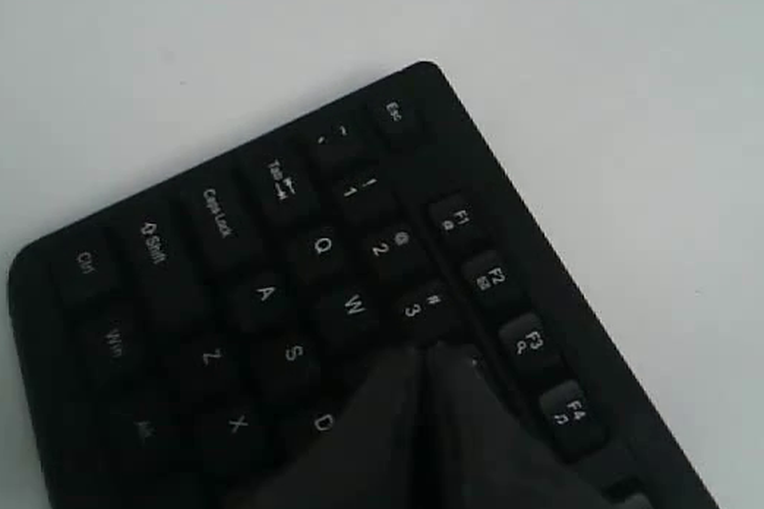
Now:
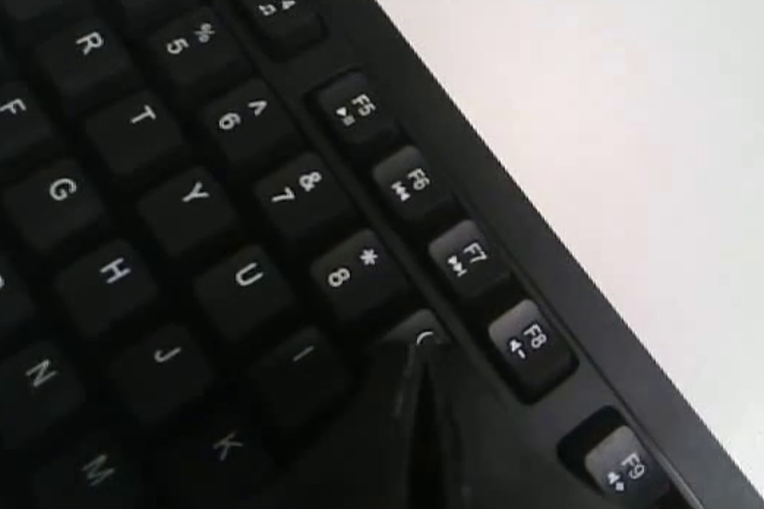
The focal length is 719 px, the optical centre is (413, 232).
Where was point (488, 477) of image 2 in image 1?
on the gripper
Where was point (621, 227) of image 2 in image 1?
out of view
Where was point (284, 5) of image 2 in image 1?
[574, 413]
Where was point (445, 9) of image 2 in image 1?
[708, 383]
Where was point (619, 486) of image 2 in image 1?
out of view
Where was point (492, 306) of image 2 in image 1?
moved
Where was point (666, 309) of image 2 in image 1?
out of view
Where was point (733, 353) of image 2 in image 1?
out of view
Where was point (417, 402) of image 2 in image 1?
on the gripper
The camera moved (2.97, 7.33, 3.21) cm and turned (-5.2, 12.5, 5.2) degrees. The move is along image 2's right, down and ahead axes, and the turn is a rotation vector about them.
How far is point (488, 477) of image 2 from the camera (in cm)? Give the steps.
Match in image 1: it moves with the camera, so can't triangulate
Depth ≈ 7.5 cm
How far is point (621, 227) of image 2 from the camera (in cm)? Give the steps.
Match in image 1: out of view, so can't triangulate
Depth ≈ 17.2 cm
